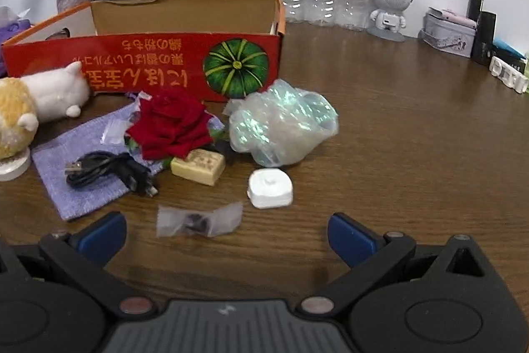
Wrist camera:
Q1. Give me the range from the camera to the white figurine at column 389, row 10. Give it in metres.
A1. 0.509 m

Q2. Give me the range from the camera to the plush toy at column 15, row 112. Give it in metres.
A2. 0.188 m

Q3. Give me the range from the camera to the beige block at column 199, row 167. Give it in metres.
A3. 0.201 m

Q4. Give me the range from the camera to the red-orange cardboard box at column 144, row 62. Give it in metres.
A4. 0.278 m

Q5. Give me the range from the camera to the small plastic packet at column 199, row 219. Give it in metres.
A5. 0.167 m

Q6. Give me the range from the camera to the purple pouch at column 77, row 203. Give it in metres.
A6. 0.181 m

